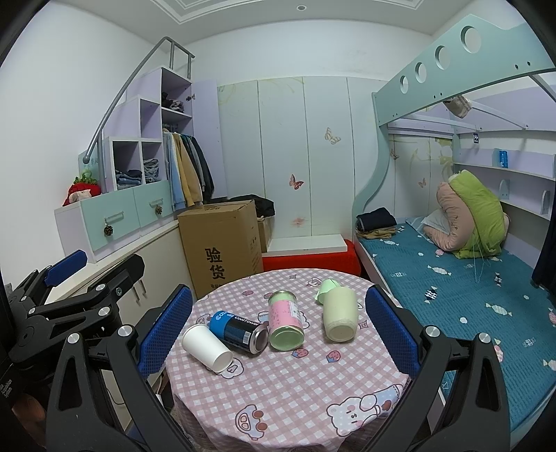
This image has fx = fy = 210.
[request] does the tall cardboard box near 222,243 exceed 0.91 meters in distance from the camera
Return a boolean.
[reply] True
[request] More than 0.8 meters between the camera and the pink-and-green canister near 286,319? Return a boolean.
[reply] False
[request] How far away does the pink checked cloth near 295,386 sit from the point where this was shot? Reply in plain English.
[reply] As far as I can tell, the pink checked cloth near 295,386 is 0.293 meters from the camera.
[request] Along the viewing direction, how far away is the cream cup near 341,317? Reply in plain English.
[reply] The depth of the cream cup near 341,317 is 0.370 meters.
[request] What's the z-distance of the blue-and-black can near 240,331 from the camera? Reply in plain English.
[reply] The estimated depth of the blue-and-black can near 240,331 from the camera is 0.371 meters.
[request] Depth-wise, how much farther is the surface at 438,269 than the white paper cup near 206,345? Reply in plain English.
[reply] From the viewpoint, the surface at 438,269 is farther than the white paper cup near 206,345 by approximately 0.670 meters.
[request] Estimate the camera's range to the surface at 225,227. Reply in plain English.
[reply] The camera sees the surface at 225,227 at a depth of 1.223 meters.
